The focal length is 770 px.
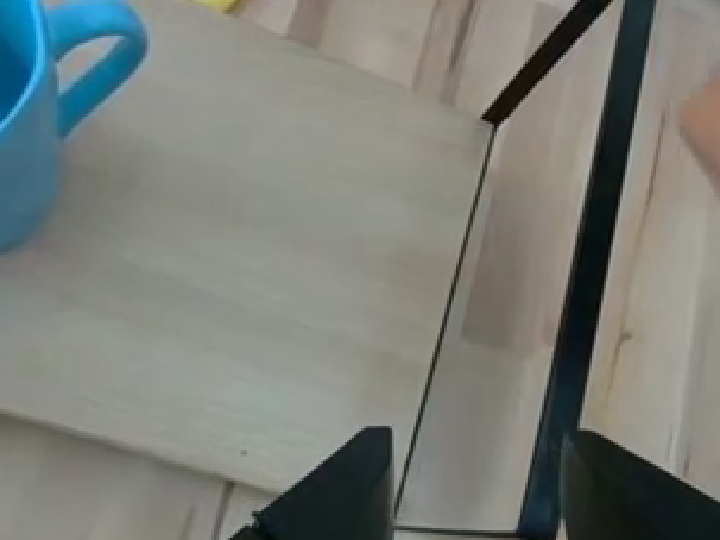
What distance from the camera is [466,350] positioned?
0.394 metres

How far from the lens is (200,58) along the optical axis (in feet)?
1.170

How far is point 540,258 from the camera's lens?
42.1 centimetres

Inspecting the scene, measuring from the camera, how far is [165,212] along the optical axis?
33.2 centimetres

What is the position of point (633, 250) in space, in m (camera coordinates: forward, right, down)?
(0.437, 0.158, -0.011)

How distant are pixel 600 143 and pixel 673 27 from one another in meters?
0.323

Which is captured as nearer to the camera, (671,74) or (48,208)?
(48,208)

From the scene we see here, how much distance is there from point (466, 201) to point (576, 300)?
165 millimetres

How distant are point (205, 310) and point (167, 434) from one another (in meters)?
0.053

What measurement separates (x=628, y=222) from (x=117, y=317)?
0.288m

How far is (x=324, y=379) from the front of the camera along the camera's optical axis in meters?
0.326

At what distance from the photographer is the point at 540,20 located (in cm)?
47.1

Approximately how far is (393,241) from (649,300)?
0.171 m

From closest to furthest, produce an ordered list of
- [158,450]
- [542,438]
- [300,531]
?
[300,531], [542,438], [158,450]

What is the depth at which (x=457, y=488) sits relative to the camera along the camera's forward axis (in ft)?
1.214

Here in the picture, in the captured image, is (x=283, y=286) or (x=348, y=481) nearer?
(x=348, y=481)

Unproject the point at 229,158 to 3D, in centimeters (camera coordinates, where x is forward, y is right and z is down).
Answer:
(34.6, -5.7, -4.8)

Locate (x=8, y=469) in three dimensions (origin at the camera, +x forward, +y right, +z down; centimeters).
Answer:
(32.9, -14.8, 8.5)

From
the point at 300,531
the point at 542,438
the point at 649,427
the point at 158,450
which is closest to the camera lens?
the point at 300,531

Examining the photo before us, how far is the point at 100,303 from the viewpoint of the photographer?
0.314 m

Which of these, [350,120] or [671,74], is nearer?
[350,120]

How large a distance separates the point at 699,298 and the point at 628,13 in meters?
0.244

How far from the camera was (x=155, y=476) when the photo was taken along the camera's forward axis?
1.118 feet
